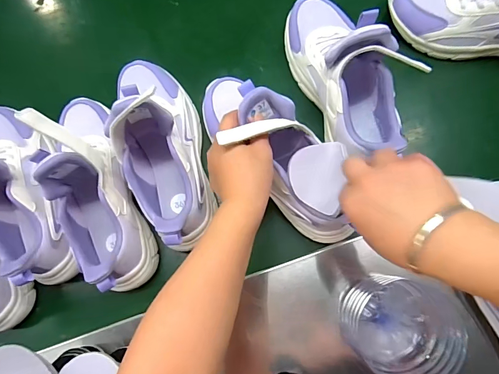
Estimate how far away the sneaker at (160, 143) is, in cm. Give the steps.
Edges: (126, 64), (200, 238)
True size across the line of sight: about 23.2 cm
Size in pixels = sqrt((200 - 126)^2 + (238 - 64)^2) = 189 px
Focal length: about 360 px
Distance from the camera = focal length * true size / size in pixels = 360 * 23.2 / 189 = 44.2 cm
